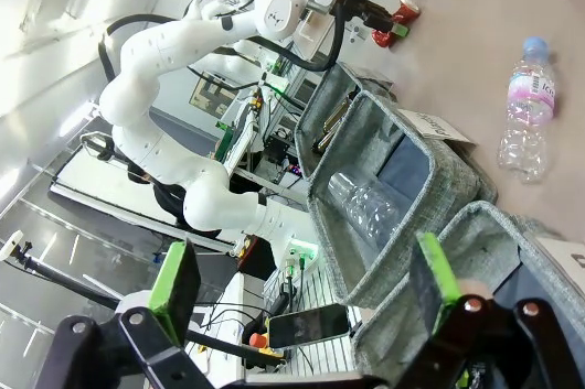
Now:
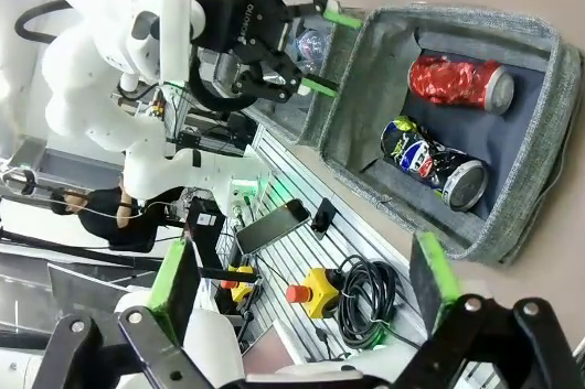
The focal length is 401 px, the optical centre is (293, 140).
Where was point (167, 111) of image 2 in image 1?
[263, 110]
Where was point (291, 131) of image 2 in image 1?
[345, 270]
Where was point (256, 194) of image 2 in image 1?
[312, 261]
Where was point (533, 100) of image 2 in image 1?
out of view
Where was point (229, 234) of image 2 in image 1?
[277, 285]
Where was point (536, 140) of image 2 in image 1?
out of view
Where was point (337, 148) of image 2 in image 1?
[378, 338]
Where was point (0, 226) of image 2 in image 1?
[28, 254]
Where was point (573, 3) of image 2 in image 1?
out of view
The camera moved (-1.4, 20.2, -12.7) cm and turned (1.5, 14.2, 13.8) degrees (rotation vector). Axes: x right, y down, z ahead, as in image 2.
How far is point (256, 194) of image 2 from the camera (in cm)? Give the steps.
Match in image 1: (312, 261)
Lens distortion: small
With the camera's turn undone = (312, 261) rotated by (-1.5, -14.2, -13.8) degrees = (243, 278)
Shift in y = 278 - 194 = 84 px
Pixels from centre = 278 - 140 = 138 px
Depth = (focal length * move down - pixels from centre * move ahead) / shift = (401 * 20.2 - 138 * (-12.7)) / 84 = (8100.2 - (-1752.6)) / 84 = 9852.8 / 84 = 117.3 cm
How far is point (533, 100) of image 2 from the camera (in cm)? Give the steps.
Match in image 1: out of view, so can't triangulate
Depth by eye ≈ 34.2 cm
